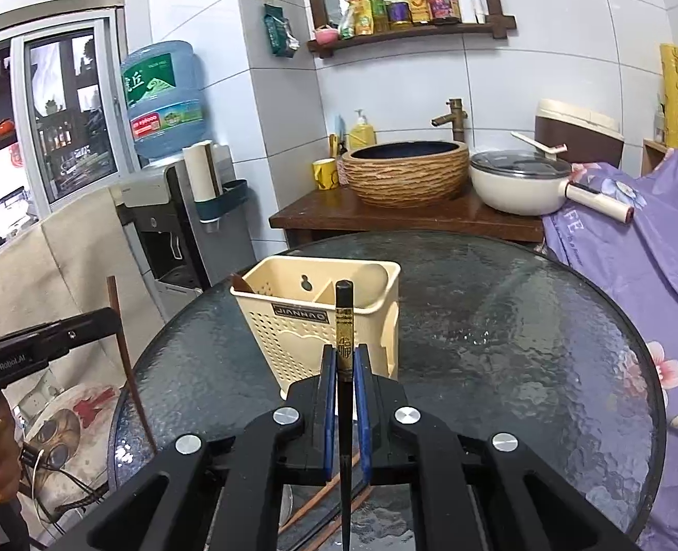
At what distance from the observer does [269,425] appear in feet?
0.234

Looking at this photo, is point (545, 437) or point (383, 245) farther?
point (383, 245)

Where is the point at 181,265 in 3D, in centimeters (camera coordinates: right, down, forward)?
(-55.3, -3.5, 102.3)

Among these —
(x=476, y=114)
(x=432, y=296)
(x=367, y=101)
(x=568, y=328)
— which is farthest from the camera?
(x=367, y=101)

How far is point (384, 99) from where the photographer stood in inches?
41.88

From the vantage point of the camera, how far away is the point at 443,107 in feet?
3.238

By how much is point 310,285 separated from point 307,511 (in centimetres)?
22.4

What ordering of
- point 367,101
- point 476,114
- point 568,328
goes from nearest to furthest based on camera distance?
point 568,328
point 476,114
point 367,101

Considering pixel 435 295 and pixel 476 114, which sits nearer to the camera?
pixel 435 295

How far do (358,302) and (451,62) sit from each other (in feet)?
3.399

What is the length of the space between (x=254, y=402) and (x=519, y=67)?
1202mm

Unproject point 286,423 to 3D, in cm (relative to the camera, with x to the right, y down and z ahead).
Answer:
(-1.3, 3.7, 7.2)

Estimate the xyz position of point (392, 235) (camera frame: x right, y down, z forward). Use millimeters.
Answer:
(121, -90, 714)

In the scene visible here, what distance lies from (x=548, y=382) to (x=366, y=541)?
0.261m

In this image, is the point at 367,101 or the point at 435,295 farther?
the point at 367,101

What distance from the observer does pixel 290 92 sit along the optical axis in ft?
3.240

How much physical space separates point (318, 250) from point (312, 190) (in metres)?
0.560

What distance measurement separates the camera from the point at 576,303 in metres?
0.393

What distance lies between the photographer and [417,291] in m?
0.507

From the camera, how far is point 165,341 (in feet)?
1.607

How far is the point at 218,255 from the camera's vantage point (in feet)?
3.343

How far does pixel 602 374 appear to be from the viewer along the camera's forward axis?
10.76 inches

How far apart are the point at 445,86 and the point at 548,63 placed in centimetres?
40.6
